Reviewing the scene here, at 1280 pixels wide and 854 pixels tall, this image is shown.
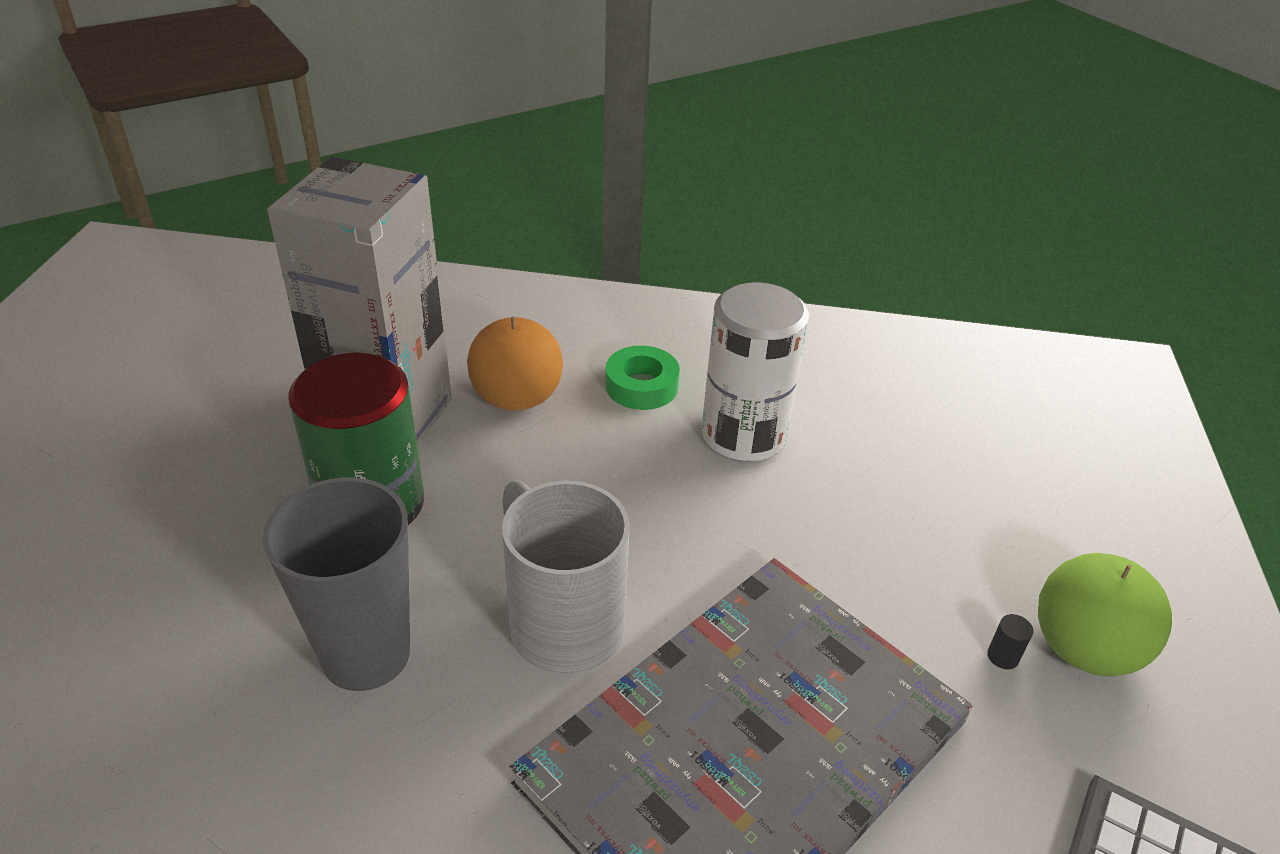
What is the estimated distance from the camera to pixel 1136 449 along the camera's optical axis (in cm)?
78.8

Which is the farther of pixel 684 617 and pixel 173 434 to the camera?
pixel 173 434

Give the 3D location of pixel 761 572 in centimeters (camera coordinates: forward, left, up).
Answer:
(65.6, -7.9, -9.5)

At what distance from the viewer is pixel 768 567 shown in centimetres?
65.9

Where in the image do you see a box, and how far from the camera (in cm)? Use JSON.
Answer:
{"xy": [366, 274], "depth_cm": 64.1}

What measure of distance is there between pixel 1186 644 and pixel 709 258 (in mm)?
1933

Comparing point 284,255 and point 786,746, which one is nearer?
point 786,746

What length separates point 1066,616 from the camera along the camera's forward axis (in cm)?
60.0

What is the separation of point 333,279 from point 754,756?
1.288ft

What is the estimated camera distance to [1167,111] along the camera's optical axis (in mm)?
3259

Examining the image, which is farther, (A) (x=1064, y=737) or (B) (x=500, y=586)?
(B) (x=500, y=586)

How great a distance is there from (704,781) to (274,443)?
1.360 feet

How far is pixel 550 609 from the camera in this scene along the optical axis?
0.574m

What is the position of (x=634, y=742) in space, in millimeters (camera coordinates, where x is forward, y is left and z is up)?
(560, 3, -175)

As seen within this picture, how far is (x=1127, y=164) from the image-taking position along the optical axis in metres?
2.964

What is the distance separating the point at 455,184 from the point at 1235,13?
2.755 metres

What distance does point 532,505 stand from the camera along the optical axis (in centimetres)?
60.5

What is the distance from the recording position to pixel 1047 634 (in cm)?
61.8

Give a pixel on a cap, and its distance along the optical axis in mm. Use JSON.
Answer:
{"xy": [1010, 641], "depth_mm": 612}
